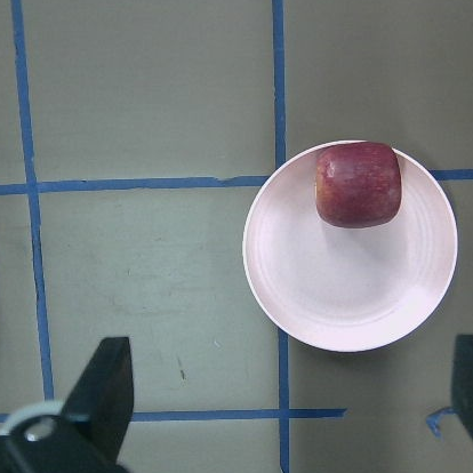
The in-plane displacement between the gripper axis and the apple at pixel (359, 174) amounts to sixty-nine millimetres to the right and eighteen millimetres up.
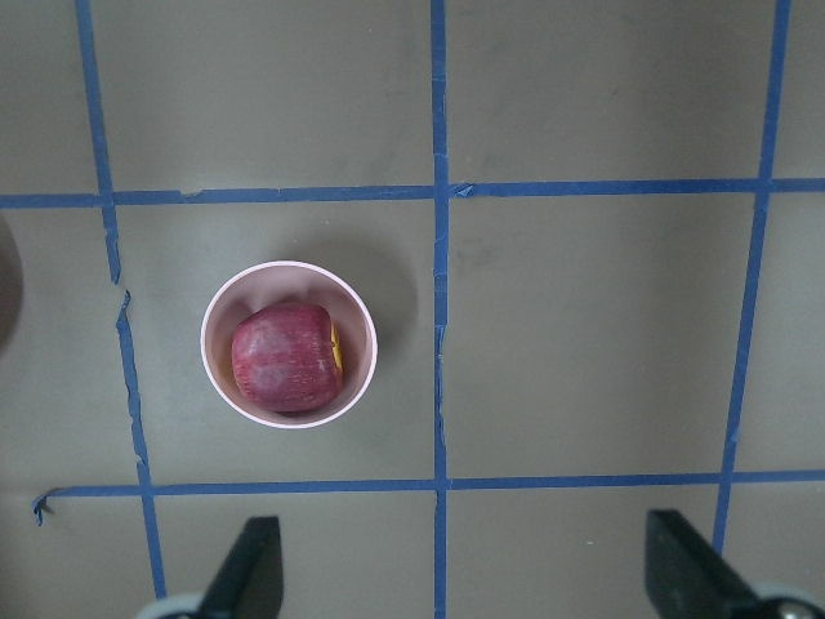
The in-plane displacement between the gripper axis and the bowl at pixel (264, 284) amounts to one hundred twenty-four millimetres to the left and forty-nine millimetres up.
